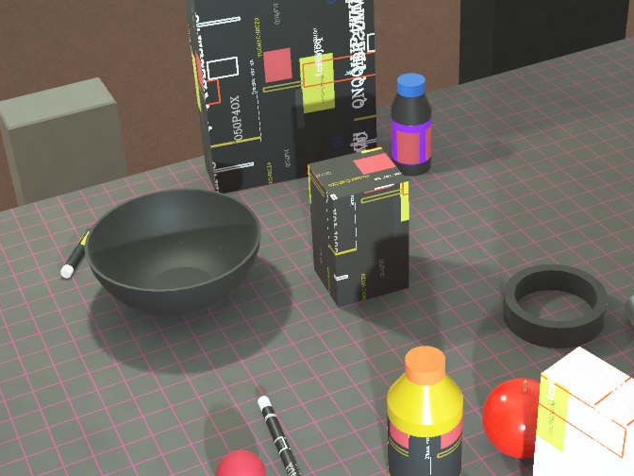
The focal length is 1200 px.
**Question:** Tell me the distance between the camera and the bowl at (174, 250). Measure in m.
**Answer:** about 1.21m

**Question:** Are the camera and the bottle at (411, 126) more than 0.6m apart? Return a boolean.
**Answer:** true

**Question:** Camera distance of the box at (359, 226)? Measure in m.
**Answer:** about 1.10m

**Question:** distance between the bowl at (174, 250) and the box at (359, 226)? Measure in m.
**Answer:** about 0.22m

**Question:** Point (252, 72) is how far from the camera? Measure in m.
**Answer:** about 1.24m

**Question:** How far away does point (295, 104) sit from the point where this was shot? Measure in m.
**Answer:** about 1.28m

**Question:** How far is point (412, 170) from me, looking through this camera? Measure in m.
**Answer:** about 1.32m

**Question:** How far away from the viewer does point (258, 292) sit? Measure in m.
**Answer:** about 1.17m

